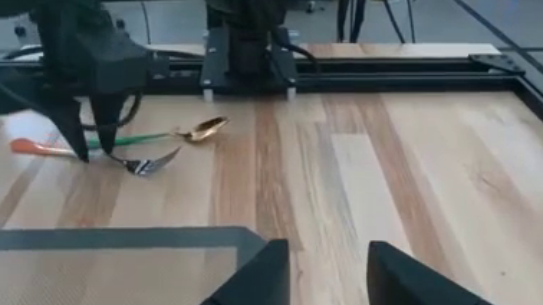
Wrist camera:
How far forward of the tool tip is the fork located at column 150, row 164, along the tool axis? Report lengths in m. 0.361 metres
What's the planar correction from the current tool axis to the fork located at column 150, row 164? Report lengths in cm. left 15.2 centimetres; down 9.9 centimetres
